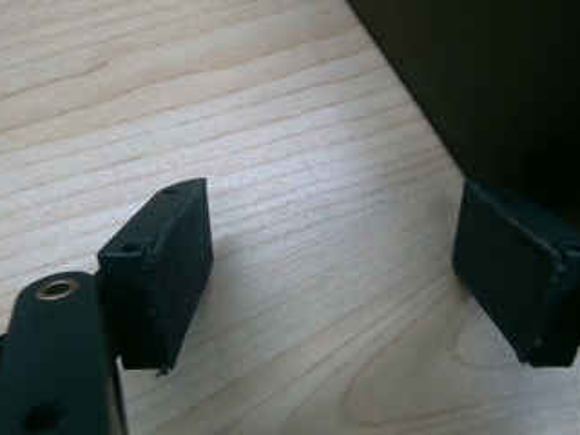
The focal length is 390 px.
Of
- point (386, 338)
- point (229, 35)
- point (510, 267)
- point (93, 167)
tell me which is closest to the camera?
point (510, 267)

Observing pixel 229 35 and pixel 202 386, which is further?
pixel 229 35

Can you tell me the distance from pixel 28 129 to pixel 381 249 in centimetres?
11.3

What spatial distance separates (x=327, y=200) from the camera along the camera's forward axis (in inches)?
4.37

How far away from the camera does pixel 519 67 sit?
81mm

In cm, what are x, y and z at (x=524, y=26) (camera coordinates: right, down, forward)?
(4.7, -3.8, 7.6)

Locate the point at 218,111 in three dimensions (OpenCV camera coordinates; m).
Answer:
(-0.023, -0.034, 0.126)

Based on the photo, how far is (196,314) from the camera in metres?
0.098

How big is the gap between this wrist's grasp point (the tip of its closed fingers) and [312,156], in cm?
1.7

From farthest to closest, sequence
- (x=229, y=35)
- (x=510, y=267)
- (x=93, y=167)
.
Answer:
(x=229, y=35) → (x=93, y=167) → (x=510, y=267)

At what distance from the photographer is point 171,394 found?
0.298 feet

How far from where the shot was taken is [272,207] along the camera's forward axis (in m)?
0.111

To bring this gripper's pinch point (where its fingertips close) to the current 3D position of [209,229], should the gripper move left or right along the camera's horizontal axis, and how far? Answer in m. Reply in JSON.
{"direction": "left", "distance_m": 0.031}

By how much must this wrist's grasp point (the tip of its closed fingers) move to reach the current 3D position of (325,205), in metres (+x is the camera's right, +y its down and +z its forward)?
(0.000, 0.001, 0.003)

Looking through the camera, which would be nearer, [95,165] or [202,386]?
[202,386]

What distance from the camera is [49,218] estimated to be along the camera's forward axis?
11.1 cm

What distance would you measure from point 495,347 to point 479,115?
58mm

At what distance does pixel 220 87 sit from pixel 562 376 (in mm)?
125

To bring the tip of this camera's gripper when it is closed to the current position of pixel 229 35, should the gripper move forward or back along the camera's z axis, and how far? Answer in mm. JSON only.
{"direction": "forward", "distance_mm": 34}

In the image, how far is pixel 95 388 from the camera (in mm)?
49

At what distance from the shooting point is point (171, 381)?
92 mm

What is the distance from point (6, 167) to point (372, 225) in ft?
0.355

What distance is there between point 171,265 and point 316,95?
0.080 metres

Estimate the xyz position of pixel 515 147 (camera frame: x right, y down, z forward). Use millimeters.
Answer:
(53, -16, 90)

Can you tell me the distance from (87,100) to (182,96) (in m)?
0.030

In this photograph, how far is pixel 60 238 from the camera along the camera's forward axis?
109 millimetres
